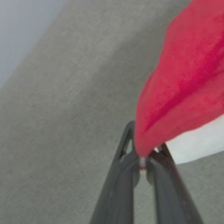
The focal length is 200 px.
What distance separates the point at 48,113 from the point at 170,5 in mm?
213

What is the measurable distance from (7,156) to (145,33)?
232 millimetres

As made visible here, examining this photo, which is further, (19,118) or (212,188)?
(19,118)

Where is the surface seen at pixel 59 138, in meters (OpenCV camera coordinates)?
(-0.062, 0.031, 0.255)

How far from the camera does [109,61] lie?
25.6 centimetres

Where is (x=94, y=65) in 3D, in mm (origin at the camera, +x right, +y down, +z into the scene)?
(-23, -60, 260)

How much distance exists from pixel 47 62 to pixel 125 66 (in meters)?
0.105

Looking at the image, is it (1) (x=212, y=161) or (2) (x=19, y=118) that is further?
(2) (x=19, y=118)

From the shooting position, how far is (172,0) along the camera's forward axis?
0.251m

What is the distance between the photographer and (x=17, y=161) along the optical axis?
263mm

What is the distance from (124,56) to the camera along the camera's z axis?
25.3 centimetres

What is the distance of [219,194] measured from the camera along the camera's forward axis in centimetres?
20.8

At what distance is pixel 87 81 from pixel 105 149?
87 mm

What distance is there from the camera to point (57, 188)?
0.246m

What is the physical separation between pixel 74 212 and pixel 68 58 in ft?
0.613

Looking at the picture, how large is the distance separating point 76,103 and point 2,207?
14.9cm

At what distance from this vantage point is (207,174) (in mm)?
212

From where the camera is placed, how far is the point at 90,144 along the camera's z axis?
0.802 feet

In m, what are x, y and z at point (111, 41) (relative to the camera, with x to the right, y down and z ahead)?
(-0.001, -0.093, 0.260)

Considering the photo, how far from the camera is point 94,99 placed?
0.828 ft
